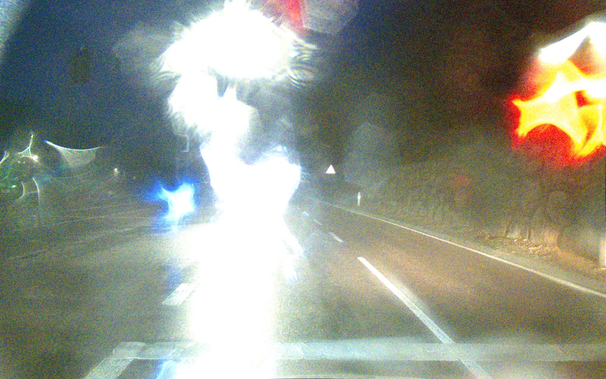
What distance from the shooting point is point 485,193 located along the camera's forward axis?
1561cm

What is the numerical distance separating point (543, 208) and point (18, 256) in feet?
38.5

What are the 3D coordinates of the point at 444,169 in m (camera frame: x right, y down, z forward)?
(5.21, -0.63, 19.43)

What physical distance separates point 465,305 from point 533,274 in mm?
3041

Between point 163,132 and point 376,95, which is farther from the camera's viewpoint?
point 376,95

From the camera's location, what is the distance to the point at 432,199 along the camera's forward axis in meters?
20.3

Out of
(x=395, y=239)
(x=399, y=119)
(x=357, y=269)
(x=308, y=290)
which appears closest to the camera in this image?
(x=308, y=290)

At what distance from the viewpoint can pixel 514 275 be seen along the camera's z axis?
29.7ft

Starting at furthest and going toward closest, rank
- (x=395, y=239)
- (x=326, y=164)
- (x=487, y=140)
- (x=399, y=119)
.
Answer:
(x=326, y=164)
(x=399, y=119)
(x=487, y=140)
(x=395, y=239)

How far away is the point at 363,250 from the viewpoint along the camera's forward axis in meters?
12.0

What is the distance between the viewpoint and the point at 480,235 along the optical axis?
14446 mm

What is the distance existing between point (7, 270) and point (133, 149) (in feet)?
36.3

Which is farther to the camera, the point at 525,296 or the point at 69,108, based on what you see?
the point at 69,108

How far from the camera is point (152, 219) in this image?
65.3ft

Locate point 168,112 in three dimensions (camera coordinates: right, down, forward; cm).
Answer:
(-545, -272, 1986)

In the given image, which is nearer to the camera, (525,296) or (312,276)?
(525,296)

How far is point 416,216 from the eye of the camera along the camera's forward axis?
2162 centimetres

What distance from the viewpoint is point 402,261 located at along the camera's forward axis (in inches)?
407

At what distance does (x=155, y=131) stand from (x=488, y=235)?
12.8 metres

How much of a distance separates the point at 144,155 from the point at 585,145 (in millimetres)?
15120

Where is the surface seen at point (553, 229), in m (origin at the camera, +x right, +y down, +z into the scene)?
(5.55, 0.93, 11.51)

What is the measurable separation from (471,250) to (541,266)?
9.16ft

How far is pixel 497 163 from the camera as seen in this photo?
49.1 ft
